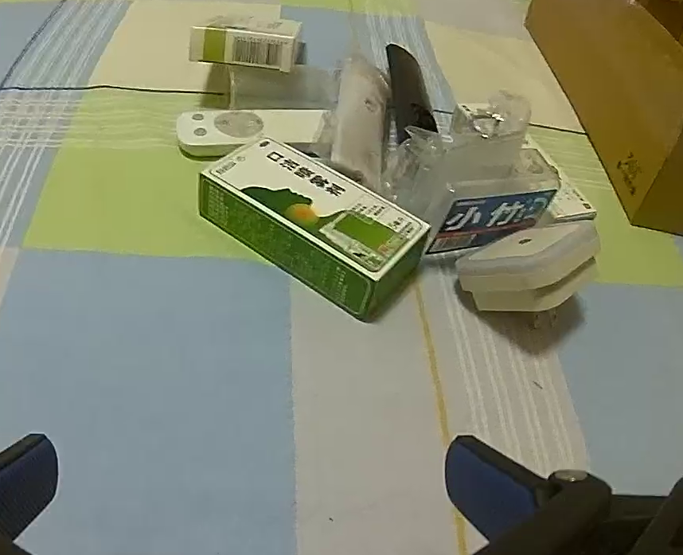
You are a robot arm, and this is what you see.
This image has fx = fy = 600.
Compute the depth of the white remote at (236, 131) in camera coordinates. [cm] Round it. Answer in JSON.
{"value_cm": 36}
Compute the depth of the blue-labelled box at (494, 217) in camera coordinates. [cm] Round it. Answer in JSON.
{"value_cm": 32}
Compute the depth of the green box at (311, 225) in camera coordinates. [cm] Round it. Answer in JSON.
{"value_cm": 29}
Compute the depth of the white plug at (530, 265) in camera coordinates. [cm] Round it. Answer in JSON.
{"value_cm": 27}
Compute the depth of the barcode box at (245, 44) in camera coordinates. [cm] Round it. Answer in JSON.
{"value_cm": 37}
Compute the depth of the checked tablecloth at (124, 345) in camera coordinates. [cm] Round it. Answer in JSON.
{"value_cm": 26}
